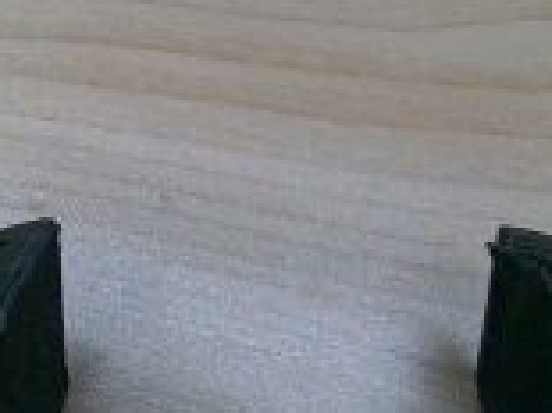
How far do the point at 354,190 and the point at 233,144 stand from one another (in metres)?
0.021

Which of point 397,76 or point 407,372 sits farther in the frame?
point 397,76

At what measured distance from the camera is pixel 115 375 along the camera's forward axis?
0.105 meters

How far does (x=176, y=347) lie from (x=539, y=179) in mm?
65

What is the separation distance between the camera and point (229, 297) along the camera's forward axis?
0.113 metres

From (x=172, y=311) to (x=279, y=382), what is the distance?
19 mm

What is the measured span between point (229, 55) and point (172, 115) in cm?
1.7

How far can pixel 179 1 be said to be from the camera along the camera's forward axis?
0.145 meters

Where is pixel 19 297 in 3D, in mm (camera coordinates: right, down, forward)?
(-26, 9, 77)

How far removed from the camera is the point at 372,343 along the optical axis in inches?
4.38

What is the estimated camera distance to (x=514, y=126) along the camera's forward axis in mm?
135

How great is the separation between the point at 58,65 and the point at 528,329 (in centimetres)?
9.1

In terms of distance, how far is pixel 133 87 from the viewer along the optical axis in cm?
13.3

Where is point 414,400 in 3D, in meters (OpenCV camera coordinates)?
(0.019, 0.027, 0.107)

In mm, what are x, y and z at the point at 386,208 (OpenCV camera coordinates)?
(17, 0, 124)

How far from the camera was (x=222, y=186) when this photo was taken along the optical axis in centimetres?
12.4

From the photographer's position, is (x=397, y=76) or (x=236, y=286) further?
(x=397, y=76)

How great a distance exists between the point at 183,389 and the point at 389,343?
30 mm

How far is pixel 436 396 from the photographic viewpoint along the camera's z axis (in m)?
0.108

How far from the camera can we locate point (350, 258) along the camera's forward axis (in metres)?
0.119
